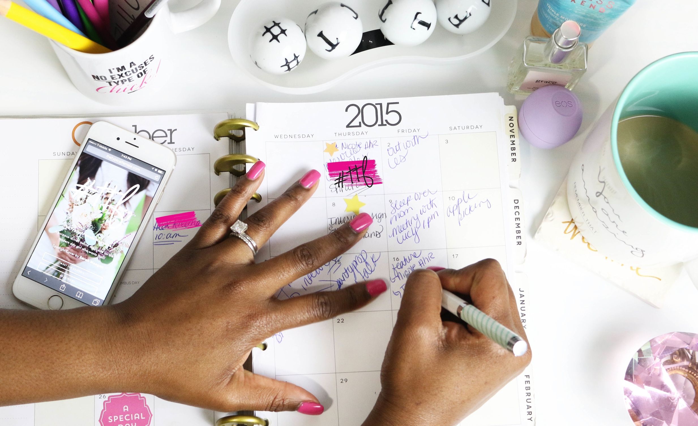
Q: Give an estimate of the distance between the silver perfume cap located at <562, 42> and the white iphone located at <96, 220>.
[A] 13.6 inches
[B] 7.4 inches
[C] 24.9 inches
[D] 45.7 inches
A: [A] 13.6 inches
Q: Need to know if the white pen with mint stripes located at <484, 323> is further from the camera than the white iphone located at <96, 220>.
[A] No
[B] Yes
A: [A] No
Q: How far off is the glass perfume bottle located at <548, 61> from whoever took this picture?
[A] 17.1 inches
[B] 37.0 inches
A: [A] 17.1 inches
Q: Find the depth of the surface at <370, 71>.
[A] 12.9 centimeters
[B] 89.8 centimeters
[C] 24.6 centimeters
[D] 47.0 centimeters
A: [D] 47.0 centimeters
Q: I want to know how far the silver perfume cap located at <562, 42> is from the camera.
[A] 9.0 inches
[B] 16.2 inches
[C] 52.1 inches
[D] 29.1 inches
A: [B] 16.2 inches
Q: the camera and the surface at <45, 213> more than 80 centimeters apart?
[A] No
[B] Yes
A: [A] No
